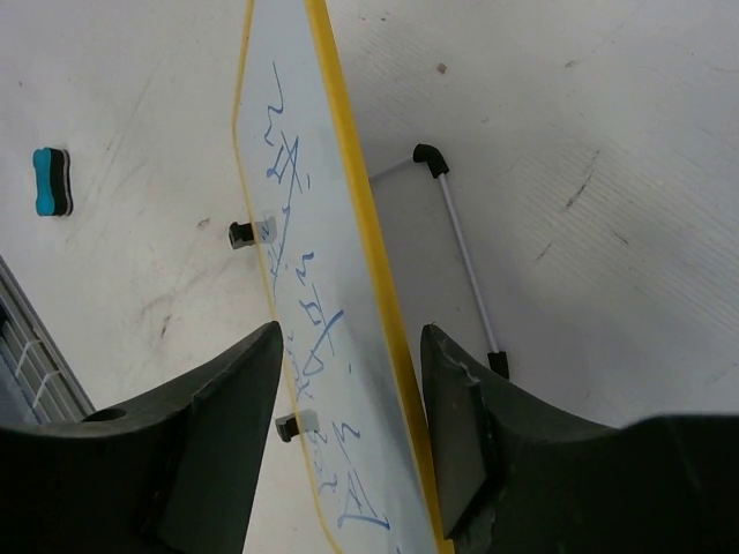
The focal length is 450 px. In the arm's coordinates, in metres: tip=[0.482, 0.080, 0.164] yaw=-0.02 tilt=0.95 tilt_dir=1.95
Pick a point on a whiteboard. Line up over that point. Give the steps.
Whiteboard: at (301, 166)
Spot straight below the gripper: (359, 331)
Gap right in the image: about -0.034 m
Gap up in the image: about 0.061 m
Image right, in the arm's axes = (cos(yaw), sin(yaw)) = (cos(-0.02), sin(-0.02)) = (1.000, -0.020)
Image up, in the arm's axes = (-sin(yaw), cos(yaw)) = (0.020, 1.000)
Move = gap right * image right + gap up * image up = -0.034 * (1.000, -0.020) + 0.061 * (0.020, 1.000) = (-0.033, 0.062) m
New position = tip + move = (0.482, 0.080) + (-0.033, 0.062) = (0.449, 0.142) m
Length of the move = sqrt((-0.033)^2 + 0.062^2) = 0.070 m
Lined up already (within 0.02 m)? 0.070 >= 0.02, so no
